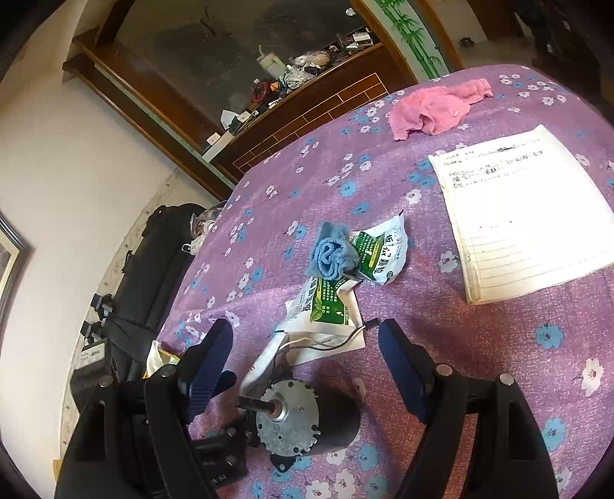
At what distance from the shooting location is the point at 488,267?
0.133m

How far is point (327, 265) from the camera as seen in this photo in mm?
181

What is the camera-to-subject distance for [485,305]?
123 millimetres

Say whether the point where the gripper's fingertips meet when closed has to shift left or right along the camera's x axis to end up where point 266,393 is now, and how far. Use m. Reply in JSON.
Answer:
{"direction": "left", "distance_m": 0.028}

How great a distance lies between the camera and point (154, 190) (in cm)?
138.1

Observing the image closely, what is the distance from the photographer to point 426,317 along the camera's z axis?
5.82 inches

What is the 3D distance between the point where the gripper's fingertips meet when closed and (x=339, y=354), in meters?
0.068

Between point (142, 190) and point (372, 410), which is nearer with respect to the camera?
point (372, 410)

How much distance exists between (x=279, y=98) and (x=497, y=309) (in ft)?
3.721

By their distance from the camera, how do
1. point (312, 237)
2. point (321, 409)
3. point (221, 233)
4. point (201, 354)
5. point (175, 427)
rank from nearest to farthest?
point (175, 427)
point (201, 354)
point (321, 409)
point (312, 237)
point (221, 233)

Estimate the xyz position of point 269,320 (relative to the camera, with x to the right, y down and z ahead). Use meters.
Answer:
(-0.041, 0.069, 0.253)

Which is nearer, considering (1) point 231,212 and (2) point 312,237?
(2) point 312,237

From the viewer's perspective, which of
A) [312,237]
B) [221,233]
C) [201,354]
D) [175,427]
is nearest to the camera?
[175,427]

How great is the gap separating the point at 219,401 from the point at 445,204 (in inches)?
12.67

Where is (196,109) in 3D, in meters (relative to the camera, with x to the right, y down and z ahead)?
(-0.691, -0.936, 1.160)

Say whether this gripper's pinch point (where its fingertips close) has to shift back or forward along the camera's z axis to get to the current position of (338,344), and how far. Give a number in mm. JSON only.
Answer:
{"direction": "forward", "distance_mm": 47}

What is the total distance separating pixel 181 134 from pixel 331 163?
1.250 m

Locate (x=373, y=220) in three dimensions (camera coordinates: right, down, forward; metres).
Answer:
(0.071, -0.039, 0.239)

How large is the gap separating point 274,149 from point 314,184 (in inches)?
34.42

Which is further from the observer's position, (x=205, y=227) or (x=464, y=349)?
(x=205, y=227)

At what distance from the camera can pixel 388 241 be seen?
19.2 centimetres

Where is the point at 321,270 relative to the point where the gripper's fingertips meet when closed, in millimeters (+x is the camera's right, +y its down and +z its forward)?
(11, -27, 52)

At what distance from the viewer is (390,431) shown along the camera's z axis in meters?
0.118

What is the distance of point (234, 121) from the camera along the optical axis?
104.4cm

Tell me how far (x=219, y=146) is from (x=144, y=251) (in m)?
0.728

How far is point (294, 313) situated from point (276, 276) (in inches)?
4.76

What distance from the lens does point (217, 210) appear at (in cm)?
117.9
